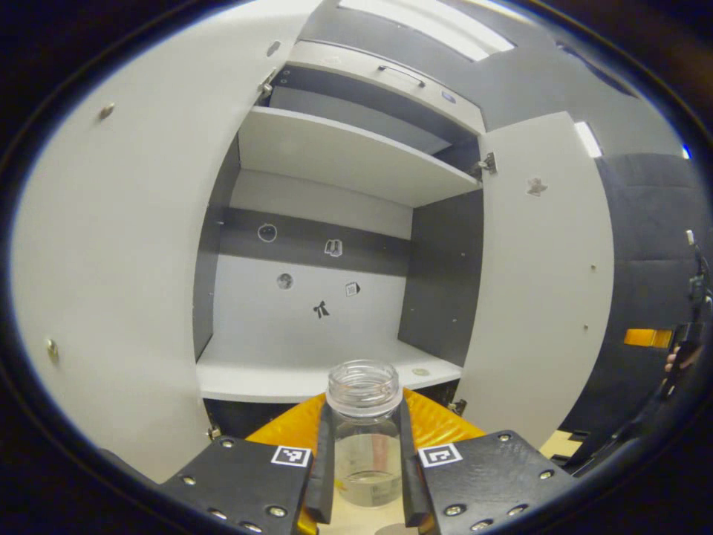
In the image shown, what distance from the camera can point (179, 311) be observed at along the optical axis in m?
0.185

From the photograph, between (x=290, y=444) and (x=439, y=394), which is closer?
(x=290, y=444)

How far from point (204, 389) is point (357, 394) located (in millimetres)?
268

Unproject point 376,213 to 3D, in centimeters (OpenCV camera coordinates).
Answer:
(5.6, -17.5, 66.1)

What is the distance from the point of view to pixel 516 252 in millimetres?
365

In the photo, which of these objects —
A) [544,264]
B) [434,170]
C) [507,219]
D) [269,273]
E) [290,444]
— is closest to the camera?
[290,444]

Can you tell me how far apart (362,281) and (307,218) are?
23.9 cm

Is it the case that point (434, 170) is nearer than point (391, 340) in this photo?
Yes

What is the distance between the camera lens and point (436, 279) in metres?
0.575

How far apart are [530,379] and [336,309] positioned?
0.490 metres

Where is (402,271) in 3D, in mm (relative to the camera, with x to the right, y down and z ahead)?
(134, 14, 688)

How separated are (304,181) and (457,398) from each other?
708mm

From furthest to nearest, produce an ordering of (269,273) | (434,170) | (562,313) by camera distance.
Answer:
(269,273)
(434,170)
(562,313)

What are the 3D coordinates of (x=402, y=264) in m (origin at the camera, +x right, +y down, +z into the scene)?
(0.137, -0.011, 0.690)

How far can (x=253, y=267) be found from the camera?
0.528m

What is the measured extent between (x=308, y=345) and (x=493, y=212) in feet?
1.756

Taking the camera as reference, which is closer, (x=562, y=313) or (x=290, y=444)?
(x=290, y=444)

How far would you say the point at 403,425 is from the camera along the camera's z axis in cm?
8.7

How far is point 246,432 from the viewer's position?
33.9 cm

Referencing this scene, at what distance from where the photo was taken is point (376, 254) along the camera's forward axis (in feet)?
2.154

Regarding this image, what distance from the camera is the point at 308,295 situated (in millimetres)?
581

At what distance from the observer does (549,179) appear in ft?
0.953

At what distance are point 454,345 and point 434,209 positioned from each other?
40.7 centimetres
